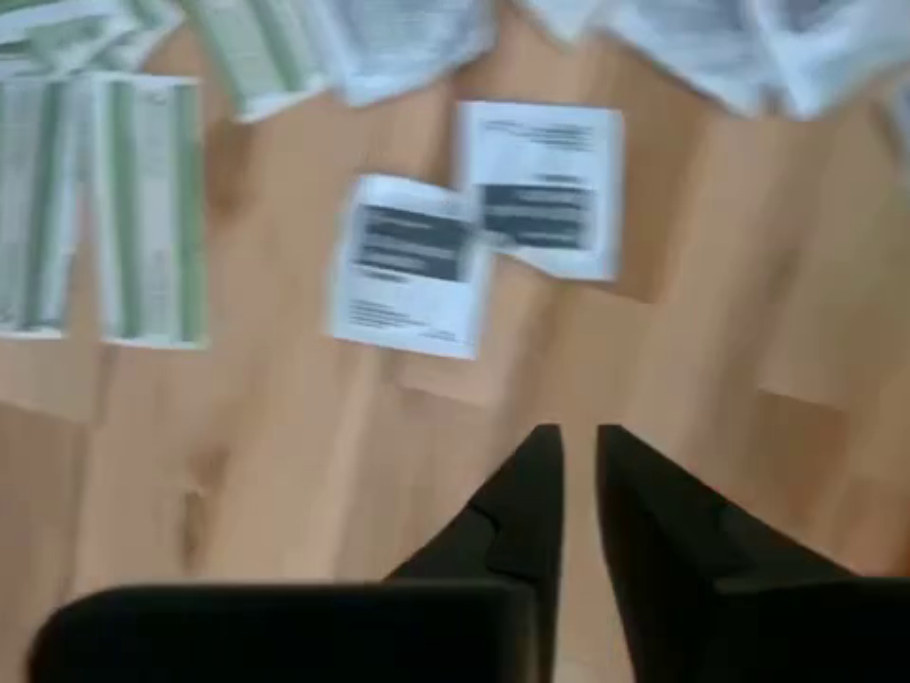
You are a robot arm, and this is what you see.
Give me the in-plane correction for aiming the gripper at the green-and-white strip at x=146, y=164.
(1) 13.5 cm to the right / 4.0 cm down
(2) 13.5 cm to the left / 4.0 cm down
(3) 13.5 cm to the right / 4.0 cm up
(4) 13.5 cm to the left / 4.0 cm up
(4) 13.5 cm to the left / 4.0 cm up
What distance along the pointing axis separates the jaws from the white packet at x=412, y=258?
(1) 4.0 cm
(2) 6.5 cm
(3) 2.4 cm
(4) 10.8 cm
(4) 10.8 cm
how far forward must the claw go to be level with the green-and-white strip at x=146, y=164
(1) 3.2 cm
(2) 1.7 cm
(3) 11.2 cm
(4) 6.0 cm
(3) 11.2 cm
